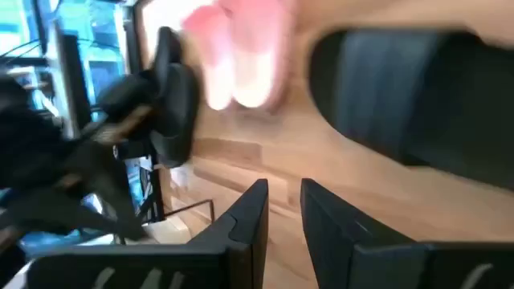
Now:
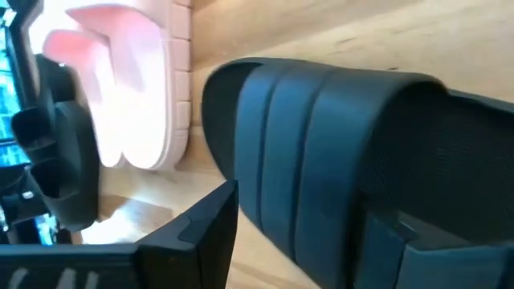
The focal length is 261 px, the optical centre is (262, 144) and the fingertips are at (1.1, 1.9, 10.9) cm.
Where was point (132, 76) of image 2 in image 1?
[245, 41]
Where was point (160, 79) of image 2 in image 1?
[271, 41]
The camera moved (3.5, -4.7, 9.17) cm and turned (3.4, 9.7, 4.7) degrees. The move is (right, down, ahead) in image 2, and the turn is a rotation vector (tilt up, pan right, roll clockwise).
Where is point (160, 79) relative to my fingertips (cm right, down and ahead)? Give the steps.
In image 1: (271, 41)
Lens distortion: small
Corrected for the turn = (271, 41) rotated by (-3.4, -9.7, -4.7) degrees = (219, 59)
Disparity in x = 219 - 160 = 59 px
Pixels from centre = 219 - 262 = -43 px
Depth = (focal length × move right - pixels from centre × move ahead) / disparity = (261 × 3.5 - (-43) × 9.17) / 59 = (913.5 - (-394.31)) / 59 = 1307.81 / 59 = 22.2 cm
Right of the camera = (x - centre x) × depth / focal length = (160 - 262) × 22.2 / 261 = -8.7 cm
Down from the camera = (y - centre y) × depth / focal length = (79 - 144) × 22.2 / 261 = -5.5 cm
From the fingertips = (right, down, depth) - fingertips = (-8.7, -5.5, 22.2) - (1.1, 1.9, 10.9) = (-9.8, -7.4, 11.3) cm
Between the fingers? no
